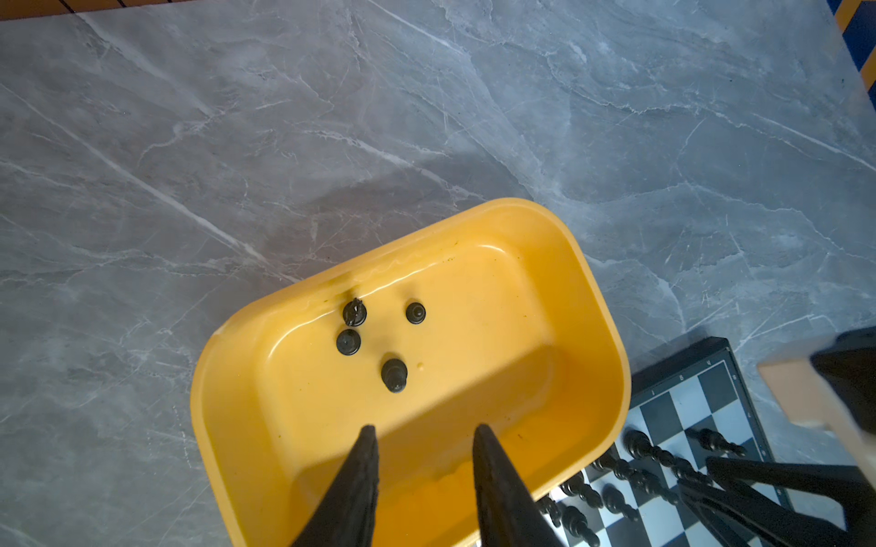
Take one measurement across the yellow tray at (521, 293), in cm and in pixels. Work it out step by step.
Actual size ≈ 24.5 cm
Edges: (211, 486), (610, 316)
Size in the image = √((610 − 211)² + (486 − 316)²) = 434 px
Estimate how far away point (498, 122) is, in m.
0.285
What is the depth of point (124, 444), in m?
0.205
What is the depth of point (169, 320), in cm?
21.9
